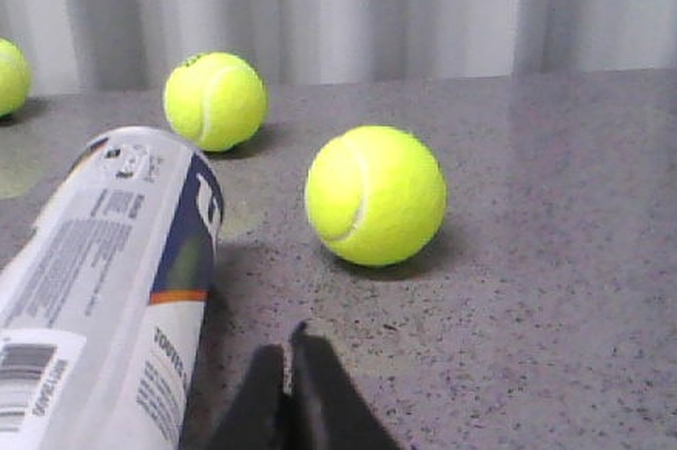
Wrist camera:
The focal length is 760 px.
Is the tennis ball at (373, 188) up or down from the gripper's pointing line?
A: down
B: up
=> A: down
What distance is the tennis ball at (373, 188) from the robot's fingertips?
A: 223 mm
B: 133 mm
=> A: 223 mm
